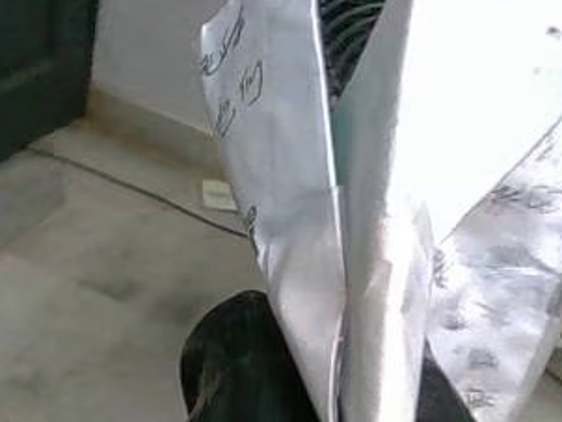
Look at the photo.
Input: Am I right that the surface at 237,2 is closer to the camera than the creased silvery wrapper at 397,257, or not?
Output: No.
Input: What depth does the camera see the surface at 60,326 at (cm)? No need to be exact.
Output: About 110 centimetres.
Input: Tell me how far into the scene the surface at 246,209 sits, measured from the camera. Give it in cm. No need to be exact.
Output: Approximately 8 centimetres.
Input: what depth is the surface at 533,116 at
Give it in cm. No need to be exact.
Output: Roughly 8 centimetres.
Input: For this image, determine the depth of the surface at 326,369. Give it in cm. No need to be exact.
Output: Somewhere near 6 centimetres.
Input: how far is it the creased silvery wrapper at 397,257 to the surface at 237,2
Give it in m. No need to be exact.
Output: That's roughly 0.04 metres.
